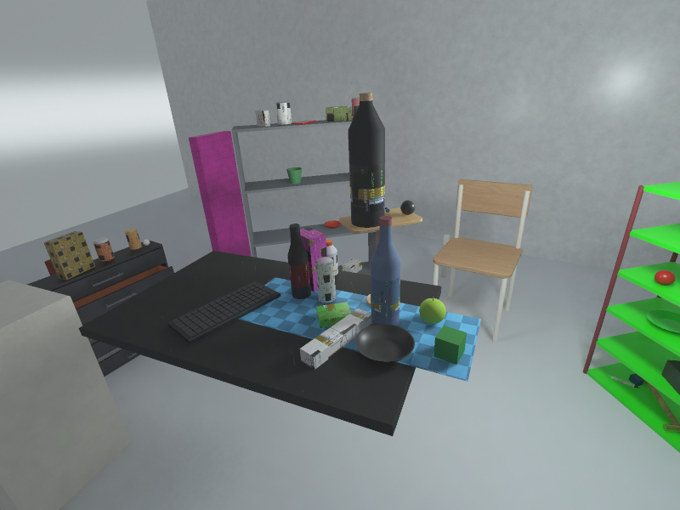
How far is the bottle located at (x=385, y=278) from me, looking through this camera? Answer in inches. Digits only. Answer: 35
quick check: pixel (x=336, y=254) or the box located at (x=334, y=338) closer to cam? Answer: box located at (x=334, y=338)
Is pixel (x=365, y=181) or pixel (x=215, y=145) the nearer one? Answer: pixel (x=365, y=181)
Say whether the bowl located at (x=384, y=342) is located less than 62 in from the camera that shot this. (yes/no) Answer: yes
